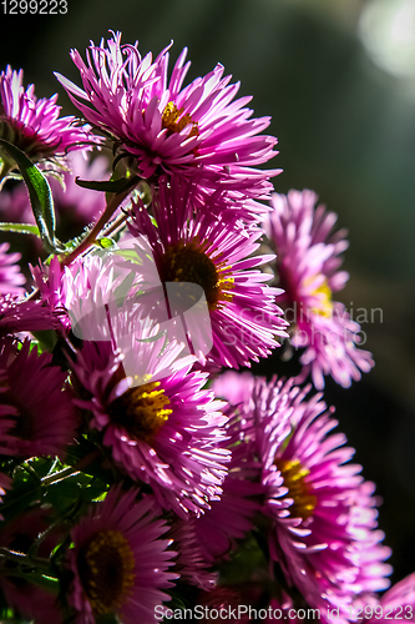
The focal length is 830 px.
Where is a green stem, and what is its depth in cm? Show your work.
Location: (97, 227)
Endpoints: (66, 265), (128, 189)
Apparent size = √((128 − 66)² + (265 − 189)²) = 98 px
Real size ≈ 1.7 cm
Depth = focal length × real size ÷ apparent size = 830 × 1.7 ÷ 98 = 14.4 cm
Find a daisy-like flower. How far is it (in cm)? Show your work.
Location: (145, 396)
Endpoints: (82, 273), (205, 506)
Apparent size = √((205 − 82)² + (506 − 273)²) = 263 px
Real size ≈ 4.3 cm
Depth = focal length × real size ÷ apparent size = 830 × 4.3 ÷ 263 = 13.6 cm
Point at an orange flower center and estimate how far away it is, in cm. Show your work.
Location: (197, 271)
Endpoints: (166, 250), (232, 295)
Apparent size = √((232 − 166)² + (295 − 250)²) = 80 px
Real size ≈ 1.4 cm
Depth = focal length × real size ÷ apparent size = 830 × 1.4 ÷ 80 = 14.5 cm
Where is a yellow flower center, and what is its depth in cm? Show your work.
Location: (106, 570)
Endpoints: (105, 614), (107, 531)
Apparent size = √((107 − 105)² + (614 − 531)²) = 83 px
Real size ≈ 1.3 cm
Depth = focal length × real size ÷ apparent size = 830 × 1.3 ÷ 83 = 13.0 cm
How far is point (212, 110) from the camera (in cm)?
14.7
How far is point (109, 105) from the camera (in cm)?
13.3
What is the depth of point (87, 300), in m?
0.13
